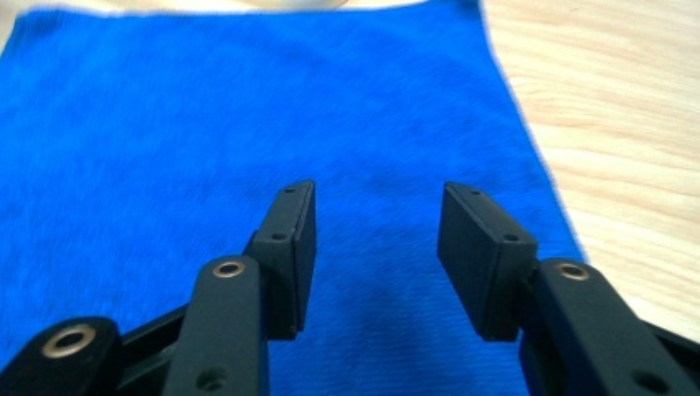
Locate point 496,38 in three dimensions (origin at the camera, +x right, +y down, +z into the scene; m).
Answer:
(0.092, -0.100, 0.222)

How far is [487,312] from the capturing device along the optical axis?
7.9 centimetres

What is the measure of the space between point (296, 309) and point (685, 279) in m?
0.151

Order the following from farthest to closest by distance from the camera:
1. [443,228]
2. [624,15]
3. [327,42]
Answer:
1. [624,15]
2. [327,42]
3. [443,228]

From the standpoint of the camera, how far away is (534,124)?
0.180 m

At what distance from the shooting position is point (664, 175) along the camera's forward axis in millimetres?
162

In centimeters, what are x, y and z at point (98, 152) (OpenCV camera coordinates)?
(-12.0, -2.2, 17.0)

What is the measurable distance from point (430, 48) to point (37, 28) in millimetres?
242

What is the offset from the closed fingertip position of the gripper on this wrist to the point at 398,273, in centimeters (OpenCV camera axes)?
(1.0, 2.0, 2.5)

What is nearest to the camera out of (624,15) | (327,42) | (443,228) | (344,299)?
(443,228)

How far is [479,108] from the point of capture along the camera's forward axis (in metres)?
0.183

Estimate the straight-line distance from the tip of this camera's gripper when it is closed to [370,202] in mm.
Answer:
42

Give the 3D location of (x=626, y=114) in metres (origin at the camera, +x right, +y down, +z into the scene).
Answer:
(0.145, -0.044, 0.185)

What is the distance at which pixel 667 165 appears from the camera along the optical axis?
166mm

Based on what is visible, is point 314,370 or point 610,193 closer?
point 314,370

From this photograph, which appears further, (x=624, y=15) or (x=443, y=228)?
(x=624, y=15)

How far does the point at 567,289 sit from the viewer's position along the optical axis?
6.4cm

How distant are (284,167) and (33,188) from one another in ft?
0.366

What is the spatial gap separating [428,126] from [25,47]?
241 mm

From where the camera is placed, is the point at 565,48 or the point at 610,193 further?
the point at 565,48

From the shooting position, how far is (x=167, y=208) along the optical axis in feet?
0.501

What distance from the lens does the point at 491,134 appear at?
173mm

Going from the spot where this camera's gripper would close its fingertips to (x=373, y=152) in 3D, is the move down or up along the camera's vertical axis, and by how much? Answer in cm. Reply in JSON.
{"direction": "up", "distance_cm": 3.0}

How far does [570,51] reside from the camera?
21.5cm

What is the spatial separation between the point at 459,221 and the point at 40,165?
18.8 centimetres

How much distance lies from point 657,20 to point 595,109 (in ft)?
0.371

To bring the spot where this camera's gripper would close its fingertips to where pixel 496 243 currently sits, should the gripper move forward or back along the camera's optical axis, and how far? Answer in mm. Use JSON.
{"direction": "back", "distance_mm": 38}
